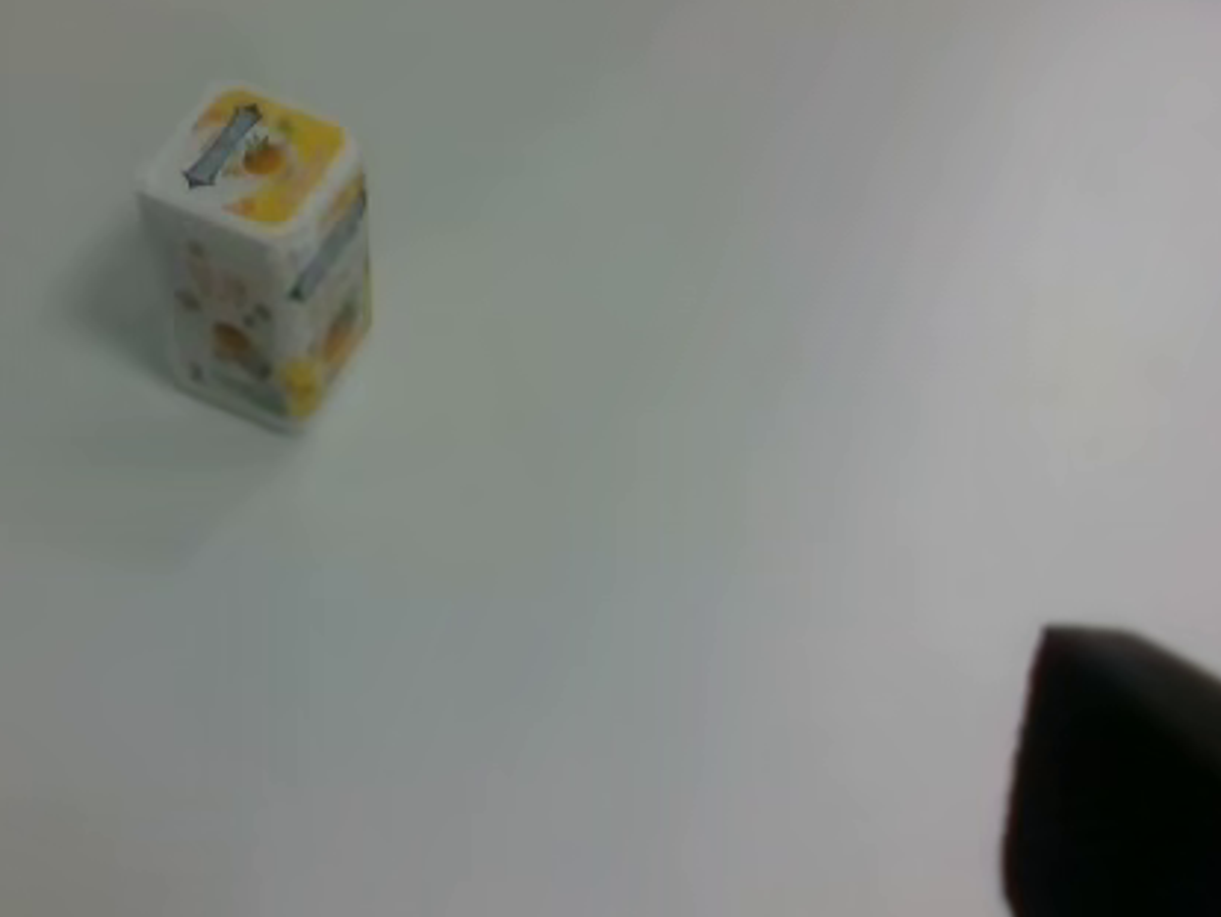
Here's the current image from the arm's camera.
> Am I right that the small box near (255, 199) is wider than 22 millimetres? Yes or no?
yes
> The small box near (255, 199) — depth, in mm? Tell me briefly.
Roughly 391 millimetres from the viewpoint.
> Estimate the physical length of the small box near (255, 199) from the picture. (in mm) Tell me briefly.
Roughly 82 millimetres at its longest.
